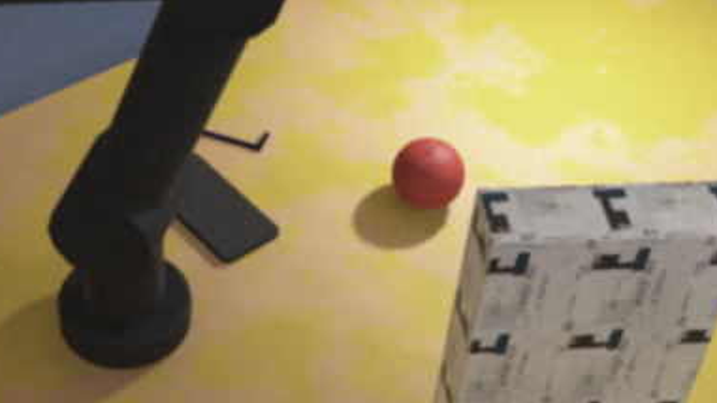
distance from the phone @ [223, 215] to the spot at [635, 319] is roughly 47 cm
The camera is separated from the box @ [580, 324] by 105 cm.
The distance between the lens and the phone @ [223, 215] is 136 cm.
The estimated depth of the spot at [635, 319] from the camera is 105 cm.
The camera's distance to the spot at [206, 226] comes out to 135 cm.
Taking depth into account, the spot at [196, 25] and the box @ [580, 324] are 37 cm apart.
